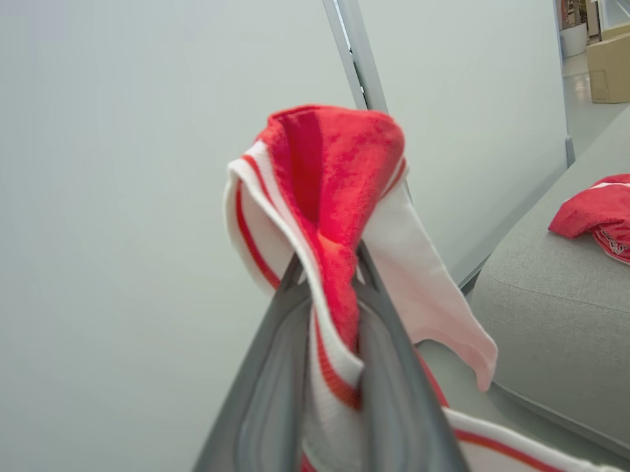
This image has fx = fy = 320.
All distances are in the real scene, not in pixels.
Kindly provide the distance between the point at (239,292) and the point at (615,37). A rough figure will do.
approximately 289cm

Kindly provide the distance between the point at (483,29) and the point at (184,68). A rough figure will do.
approximately 84cm

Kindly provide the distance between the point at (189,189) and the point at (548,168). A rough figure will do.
approximately 129cm

